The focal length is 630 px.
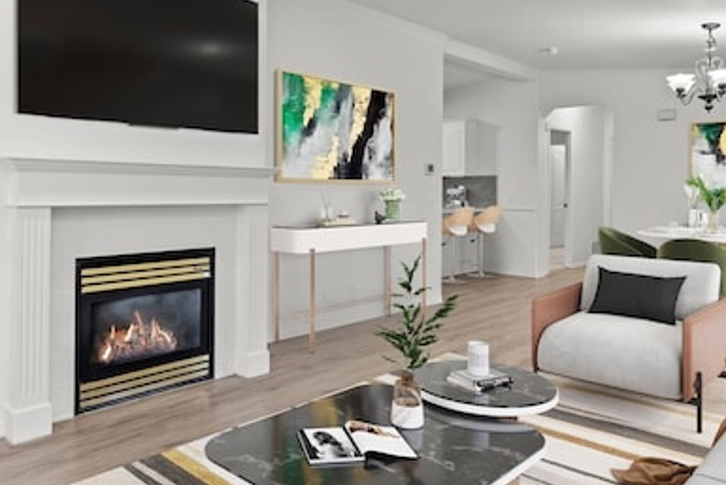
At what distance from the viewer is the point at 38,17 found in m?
2.86

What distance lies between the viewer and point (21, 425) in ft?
9.47

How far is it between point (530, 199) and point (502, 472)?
697cm

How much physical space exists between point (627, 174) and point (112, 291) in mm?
7117

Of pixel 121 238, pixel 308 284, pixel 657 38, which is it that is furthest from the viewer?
pixel 657 38

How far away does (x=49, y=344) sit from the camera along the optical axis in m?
3.09

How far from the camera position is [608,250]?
18.1 ft

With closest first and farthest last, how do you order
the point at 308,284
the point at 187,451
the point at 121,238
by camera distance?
the point at 187,451 → the point at 121,238 → the point at 308,284

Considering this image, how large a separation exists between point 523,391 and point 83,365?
2223 millimetres

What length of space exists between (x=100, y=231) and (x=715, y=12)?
525cm

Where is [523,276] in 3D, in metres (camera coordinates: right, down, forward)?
(2.11, 0.43, 8.85)

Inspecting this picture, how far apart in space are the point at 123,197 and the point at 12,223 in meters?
0.59

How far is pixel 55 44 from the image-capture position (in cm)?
294

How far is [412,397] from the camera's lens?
93.3 inches

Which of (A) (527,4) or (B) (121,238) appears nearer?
(B) (121,238)

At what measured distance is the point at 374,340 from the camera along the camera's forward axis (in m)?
5.07

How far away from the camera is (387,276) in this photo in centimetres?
598

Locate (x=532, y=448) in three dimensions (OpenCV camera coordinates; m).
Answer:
(0.56, 0.68, 2.27)

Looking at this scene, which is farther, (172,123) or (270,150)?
(270,150)

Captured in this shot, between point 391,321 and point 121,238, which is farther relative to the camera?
point 391,321

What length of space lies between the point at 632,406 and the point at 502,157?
5.52 metres

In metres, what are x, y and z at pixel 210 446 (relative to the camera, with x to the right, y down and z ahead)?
(-0.52, 0.68, 2.11)

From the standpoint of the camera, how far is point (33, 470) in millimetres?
2624
